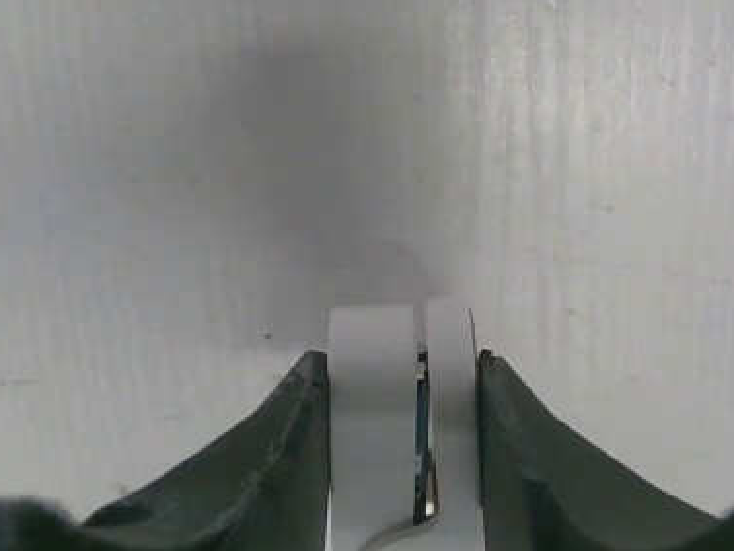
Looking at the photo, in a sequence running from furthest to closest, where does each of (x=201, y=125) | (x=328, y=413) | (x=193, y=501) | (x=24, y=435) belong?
(x=24, y=435)
(x=201, y=125)
(x=328, y=413)
(x=193, y=501)

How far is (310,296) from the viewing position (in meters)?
0.168

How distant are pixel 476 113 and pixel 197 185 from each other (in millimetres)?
60

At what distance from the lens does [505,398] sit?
11.7 cm

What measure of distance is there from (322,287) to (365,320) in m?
0.029

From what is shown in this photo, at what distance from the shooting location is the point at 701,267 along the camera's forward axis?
0.550 feet

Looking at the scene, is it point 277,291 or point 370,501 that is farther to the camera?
point 277,291

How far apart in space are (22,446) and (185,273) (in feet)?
0.192

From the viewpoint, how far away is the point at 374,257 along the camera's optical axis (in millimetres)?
166

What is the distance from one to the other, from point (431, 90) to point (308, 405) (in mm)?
73

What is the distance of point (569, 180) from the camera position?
0.527 feet

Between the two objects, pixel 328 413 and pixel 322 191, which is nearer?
pixel 328 413

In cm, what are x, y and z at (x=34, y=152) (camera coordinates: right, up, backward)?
(-6.7, 2.5, -15.7)

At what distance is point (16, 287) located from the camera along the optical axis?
166 mm

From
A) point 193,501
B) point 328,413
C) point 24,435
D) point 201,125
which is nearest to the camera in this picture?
point 193,501

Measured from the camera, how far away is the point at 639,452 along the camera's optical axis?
18.3 cm

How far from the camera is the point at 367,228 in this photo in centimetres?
16.3

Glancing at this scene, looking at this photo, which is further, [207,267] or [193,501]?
[207,267]

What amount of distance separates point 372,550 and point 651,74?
110 mm

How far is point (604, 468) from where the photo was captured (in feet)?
0.292

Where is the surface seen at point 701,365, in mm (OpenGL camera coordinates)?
(80, -21, -176)

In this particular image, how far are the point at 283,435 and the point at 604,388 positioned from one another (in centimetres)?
10.2

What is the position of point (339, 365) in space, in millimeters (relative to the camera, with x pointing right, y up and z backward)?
(-5, -16, -135)
